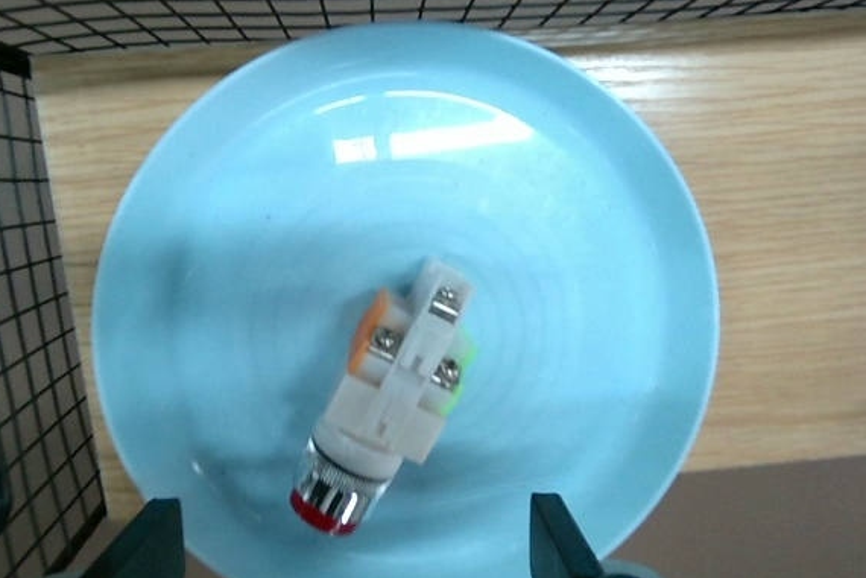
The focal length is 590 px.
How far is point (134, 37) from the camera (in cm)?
16.5
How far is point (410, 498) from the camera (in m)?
0.203
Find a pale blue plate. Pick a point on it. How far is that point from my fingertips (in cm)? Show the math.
Where the fingertips would meet: pixel (359, 509), depth ≈ 16.4 cm
Pale blue plate: pixel (211, 294), depth ≈ 18.2 cm
Ahead = object depth − fingertip depth = 18.2 − 16.4 = 1.8 cm
Right of the fingertips ≈ -4.7 cm
Down from the fingertips ≈ -6.0 cm
Distance = √(ahead² + right² + down²) = √(1.8² + (-4.7)² + (-6.0)²) = 7.8 cm
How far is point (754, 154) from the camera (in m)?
0.189
